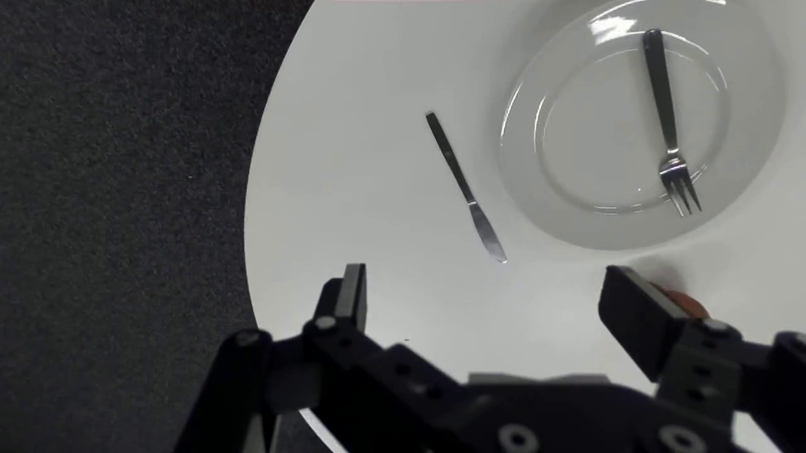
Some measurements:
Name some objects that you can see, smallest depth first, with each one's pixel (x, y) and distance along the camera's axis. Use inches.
1. fork with black handle: [674, 175], 17.2 in
2. white plate: [582, 150], 17.5 in
3. reddish-brown round object: [692, 307], 18.3 in
4. knife with black handle: [483, 227], 19.9 in

